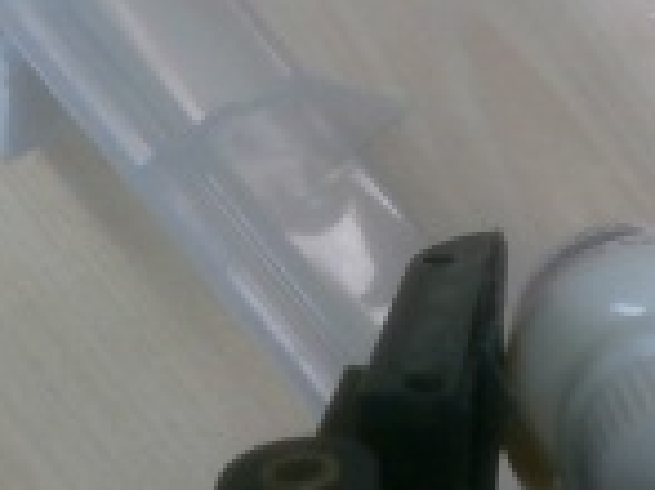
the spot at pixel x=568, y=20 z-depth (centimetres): 21.0
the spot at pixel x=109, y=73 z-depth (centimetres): 13.3
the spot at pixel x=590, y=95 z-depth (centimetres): 21.1
